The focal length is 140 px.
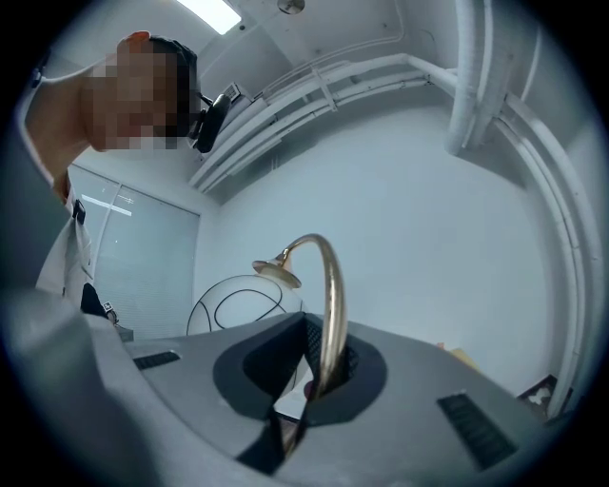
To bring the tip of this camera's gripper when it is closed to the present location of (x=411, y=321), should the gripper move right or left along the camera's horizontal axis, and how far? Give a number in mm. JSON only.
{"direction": "right", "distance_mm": 626}

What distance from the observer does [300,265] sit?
3.662ft

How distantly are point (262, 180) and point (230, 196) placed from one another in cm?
72.3

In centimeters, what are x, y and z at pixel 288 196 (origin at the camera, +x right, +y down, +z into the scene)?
(-15.8, -44.4, 141.8)

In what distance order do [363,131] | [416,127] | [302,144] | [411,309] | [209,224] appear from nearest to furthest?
1. [411,309]
2. [416,127]
3. [363,131]
4. [302,144]
5. [209,224]

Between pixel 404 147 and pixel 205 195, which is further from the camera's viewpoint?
pixel 205 195

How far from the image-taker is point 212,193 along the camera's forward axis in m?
2.129

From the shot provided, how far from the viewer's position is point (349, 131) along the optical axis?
127.4 cm

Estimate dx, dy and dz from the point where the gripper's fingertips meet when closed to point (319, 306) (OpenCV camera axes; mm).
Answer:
(111, 412, 838)

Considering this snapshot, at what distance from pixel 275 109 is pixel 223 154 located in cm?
84.8

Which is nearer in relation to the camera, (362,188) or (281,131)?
(362,188)

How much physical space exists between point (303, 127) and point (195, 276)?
96.83 inches

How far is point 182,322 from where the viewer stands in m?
1.245

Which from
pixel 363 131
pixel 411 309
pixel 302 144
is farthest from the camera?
pixel 302 144

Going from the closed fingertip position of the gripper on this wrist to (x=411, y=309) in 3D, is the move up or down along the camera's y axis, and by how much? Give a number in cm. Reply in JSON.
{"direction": "down", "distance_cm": 35.1}

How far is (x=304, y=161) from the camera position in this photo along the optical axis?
1460 millimetres

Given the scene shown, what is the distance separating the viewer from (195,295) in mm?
1485

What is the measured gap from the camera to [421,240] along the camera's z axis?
746mm

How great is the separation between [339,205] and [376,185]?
0.326m

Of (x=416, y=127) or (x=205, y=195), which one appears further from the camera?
(x=205, y=195)

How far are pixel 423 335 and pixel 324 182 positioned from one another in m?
1.348

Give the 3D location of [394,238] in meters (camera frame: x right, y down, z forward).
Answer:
(0.578, -0.011, 0.834)

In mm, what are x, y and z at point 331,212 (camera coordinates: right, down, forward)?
(216, -218, 1117)

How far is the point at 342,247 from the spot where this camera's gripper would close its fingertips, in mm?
929

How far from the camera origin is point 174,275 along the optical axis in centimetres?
137.0

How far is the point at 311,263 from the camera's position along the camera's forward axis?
1071mm

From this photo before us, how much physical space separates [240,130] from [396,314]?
211.6 cm
